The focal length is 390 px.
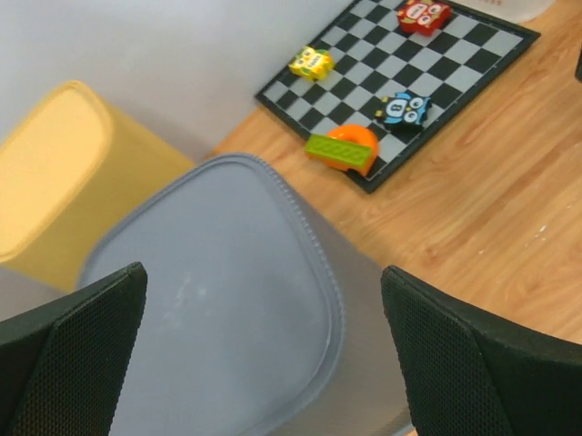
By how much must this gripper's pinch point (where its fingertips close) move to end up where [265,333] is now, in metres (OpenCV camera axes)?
(-0.004, 0.050, 0.088)

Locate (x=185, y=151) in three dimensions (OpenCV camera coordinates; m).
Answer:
(-0.199, -0.125, 0.725)

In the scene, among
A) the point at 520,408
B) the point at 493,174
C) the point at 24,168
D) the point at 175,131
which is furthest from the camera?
the point at 175,131

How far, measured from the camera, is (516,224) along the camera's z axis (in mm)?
485

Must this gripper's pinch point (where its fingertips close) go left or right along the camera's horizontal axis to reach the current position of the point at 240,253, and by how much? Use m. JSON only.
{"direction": "left", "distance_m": 0.024}

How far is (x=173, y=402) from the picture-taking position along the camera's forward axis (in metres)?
0.243

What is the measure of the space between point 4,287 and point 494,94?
75.1cm

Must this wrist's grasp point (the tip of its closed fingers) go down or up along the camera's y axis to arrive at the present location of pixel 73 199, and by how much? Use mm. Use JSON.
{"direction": "up", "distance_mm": 39}

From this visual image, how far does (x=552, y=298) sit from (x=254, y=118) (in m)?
0.538

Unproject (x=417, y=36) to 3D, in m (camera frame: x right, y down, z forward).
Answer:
(0.199, -0.286, 0.634)

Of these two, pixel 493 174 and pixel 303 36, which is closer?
pixel 493 174

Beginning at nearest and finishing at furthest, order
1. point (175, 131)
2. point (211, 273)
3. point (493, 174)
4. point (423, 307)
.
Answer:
1. point (423, 307)
2. point (211, 273)
3. point (493, 174)
4. point (175, 131)

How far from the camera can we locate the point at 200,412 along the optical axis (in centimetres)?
23.4

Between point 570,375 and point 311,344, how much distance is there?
17.2 centimetres

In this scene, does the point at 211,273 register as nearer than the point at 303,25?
Yes

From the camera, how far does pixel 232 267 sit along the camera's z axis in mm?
265

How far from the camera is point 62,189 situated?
1.242ft

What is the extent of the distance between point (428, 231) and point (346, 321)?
33.4 centimetres

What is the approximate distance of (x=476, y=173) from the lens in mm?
529

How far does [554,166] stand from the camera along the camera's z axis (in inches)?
19.47

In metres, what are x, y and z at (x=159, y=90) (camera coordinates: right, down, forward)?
(-0.213, -0.206, 0.621)

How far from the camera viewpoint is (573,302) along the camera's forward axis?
0.431 meters

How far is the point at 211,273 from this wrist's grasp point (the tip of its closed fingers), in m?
0.130

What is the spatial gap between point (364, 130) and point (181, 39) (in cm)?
31.2

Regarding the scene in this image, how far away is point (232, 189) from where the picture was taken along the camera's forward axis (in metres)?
0.292

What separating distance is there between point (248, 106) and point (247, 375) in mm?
601

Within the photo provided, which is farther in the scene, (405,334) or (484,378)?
(405,334)
